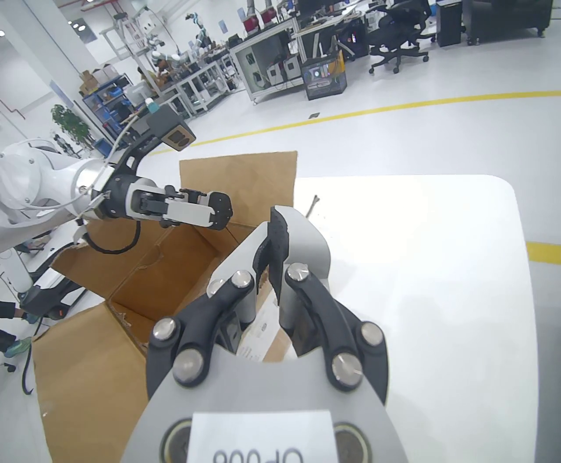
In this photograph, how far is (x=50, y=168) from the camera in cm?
24.3

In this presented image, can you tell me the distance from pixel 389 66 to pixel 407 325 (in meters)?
3.38

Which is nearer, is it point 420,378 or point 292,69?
point 420,378

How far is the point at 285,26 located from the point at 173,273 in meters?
3.48

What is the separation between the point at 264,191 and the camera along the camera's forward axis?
333 millimetres

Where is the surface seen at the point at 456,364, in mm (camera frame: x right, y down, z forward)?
(237, 181, 243)

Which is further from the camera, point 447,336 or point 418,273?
point 418,273

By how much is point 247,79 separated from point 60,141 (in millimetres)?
5176

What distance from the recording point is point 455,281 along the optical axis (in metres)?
0.31

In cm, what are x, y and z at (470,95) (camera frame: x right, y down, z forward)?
(165.6, -105.5, 156.6)

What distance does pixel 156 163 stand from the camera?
3569mm

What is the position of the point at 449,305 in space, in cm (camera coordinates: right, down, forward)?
(26.5, 12.3, 29.3)

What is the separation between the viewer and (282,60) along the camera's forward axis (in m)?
3.02

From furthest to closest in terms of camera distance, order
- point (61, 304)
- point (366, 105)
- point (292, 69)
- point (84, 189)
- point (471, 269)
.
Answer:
point (292, 69) > point (366, 105) > point (61, 304) > point (471, 269) > point (84, 189)

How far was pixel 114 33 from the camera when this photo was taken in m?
4.10

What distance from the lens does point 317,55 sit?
2.62m

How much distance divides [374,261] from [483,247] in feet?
0.59

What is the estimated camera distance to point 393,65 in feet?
8.29

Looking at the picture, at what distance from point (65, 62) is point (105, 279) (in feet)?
21.48

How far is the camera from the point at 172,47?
4.51 m

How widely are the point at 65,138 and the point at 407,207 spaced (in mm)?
7490

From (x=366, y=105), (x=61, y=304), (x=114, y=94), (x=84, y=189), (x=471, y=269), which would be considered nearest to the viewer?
(x=84, y=189)

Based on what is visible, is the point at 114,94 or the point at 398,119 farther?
the point at 114,94
